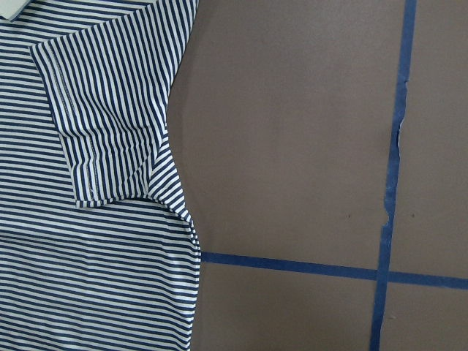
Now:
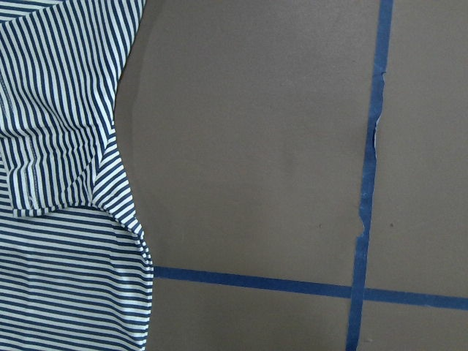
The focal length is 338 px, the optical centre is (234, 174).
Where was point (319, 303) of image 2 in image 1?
[348, 285]
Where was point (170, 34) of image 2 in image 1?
[217, 46]
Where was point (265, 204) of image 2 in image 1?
[301, 197]
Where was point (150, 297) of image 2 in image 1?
[197, 279]
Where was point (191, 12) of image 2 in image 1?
[235, 27]
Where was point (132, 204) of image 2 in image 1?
[183, 196]
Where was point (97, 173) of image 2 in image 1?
[153, 169]
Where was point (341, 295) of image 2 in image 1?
[368, 278]
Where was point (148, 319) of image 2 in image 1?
[195, 298]
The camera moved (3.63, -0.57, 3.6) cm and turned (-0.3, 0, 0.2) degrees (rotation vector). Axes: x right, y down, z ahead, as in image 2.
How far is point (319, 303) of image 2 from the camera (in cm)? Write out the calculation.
Same point in image 1: (348, 285)
Lens distortion: small
Without the rotation = (348, 285) rotated by (0.3, 0, -0.2) degrees = (348, 283)
Disparity in x = 348 − 319 = 29 px
Pixels from centre = 348 − 234 = 114 px
Depth = (focal length × move right − pixels from centre × move ahead) ÷ disparity = (338 × 3.63 − 114 × 3.6) ÷ 29 = (1226.94 − 410.4) ÷ 29 = 816.54 ÷ 29 = 28.2 cm
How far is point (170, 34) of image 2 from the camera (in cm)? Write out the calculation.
Same point in image 1: (217, 46)
Lens distortion: small
Without the rotation = (217, 46) rotated by (0.3, 0, -0.2) degrees = (217, 44)
Disparity in x = 217 − 170 = 47 px
Pixels from centre = 217 − 234 = -17 px
Depth = (focal length × move right − pixels from centre × move ahead) ÷ disparity = (338 × 3.63 − (-17) × 3.6) ÷ 47 = (1226.94 − (-61.2)) ÷ 47 = 1288.14 ÷ 47 = 27.4 cm
